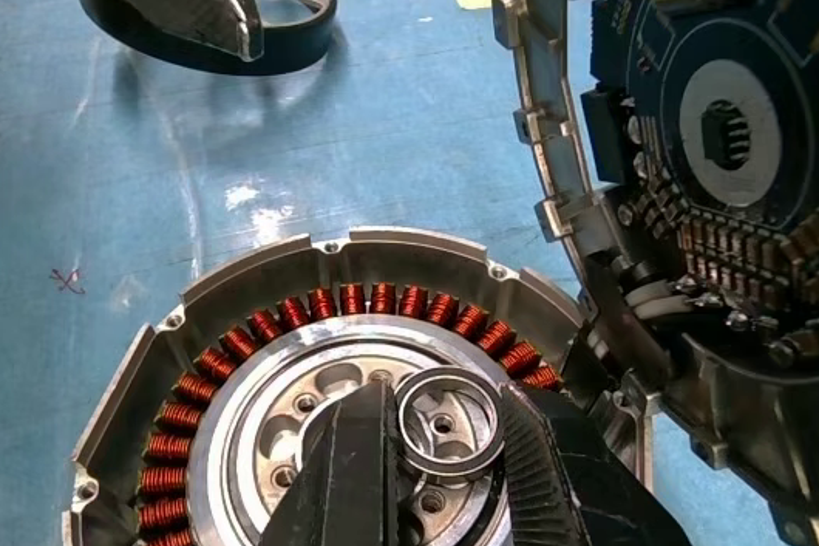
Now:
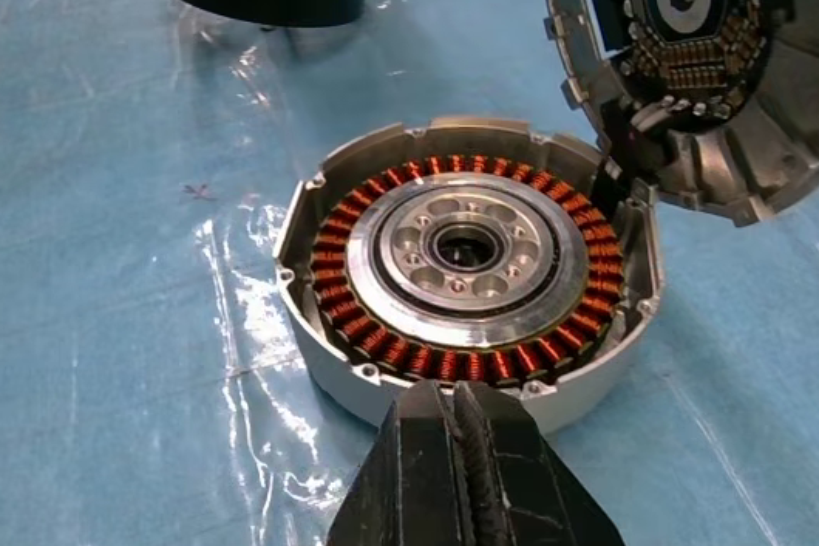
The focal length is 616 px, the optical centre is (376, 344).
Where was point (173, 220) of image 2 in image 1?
[24, 319]
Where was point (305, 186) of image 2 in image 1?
[152, 328]
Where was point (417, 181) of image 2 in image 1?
[314, 328]
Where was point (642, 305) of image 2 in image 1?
out of view
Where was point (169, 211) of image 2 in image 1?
[23, 304]
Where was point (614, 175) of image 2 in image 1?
[598, 352]
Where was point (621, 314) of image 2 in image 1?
out of view
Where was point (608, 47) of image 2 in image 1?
[601, 175]
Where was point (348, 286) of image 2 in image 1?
[186, 505]
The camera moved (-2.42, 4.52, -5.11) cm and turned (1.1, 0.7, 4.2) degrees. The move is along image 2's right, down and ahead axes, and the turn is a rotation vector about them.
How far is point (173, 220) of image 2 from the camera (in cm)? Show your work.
Match in image 1: (24, 319)
Lens distortion: small
Without the rotation = (24, 319) rotated by (-1.1, -0.7, -4.2) degrees = (14, 357)
Disparity in x = 14 - 173 = -159 px
Pixels from centre = 14 - 376 = -362 px
Depth = (focal length * move right - pixels from centre * move ahead) / disparity = (616 * (-2.42) - (-362) * (-5.11)) / (-159) = (-1490.72 - 1849.82) / (-159) = -3340.54 / (-159) = 21.0 cm
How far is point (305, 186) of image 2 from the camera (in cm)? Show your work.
Match in image 1: (152, 328)
Lens distortion: small
Without the rotation = (152, 328) rotated by (-1.1, -0.7, -4.2) degrees = (143, 357)
Disparity in y = 357 - 186 = 171 px
Pixels from centre = 357 - 344 = 13 px
Depth = (focal length * move down - pixels from centre * move ahead) / disparity = (616 * 4.52 - 13 * (-5.11)) / 171 = (2784.32 - (-66.43)) / 171 = 2850.75 / 171 = 16.7 cm
